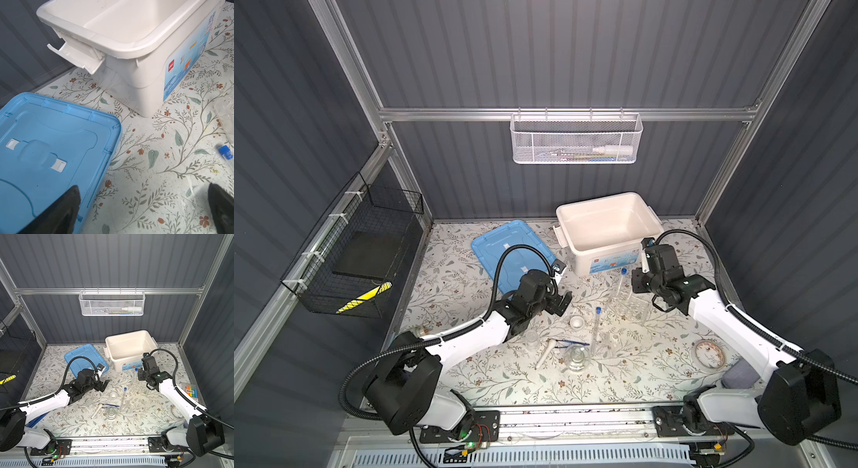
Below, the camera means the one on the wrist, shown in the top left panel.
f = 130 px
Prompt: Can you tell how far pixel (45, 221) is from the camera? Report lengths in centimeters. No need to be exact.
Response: The depth is 7 centimeters.

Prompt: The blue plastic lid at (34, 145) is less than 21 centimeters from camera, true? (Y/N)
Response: N

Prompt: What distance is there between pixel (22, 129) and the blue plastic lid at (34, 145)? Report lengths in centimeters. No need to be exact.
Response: 6 centimeters or so.

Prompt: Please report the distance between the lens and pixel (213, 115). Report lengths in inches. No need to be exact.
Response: It's roughly 9 inches from the lens.

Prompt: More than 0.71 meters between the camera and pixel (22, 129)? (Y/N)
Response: N

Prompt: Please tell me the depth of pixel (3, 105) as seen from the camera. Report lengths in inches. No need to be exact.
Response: About 19 inches from the camera.

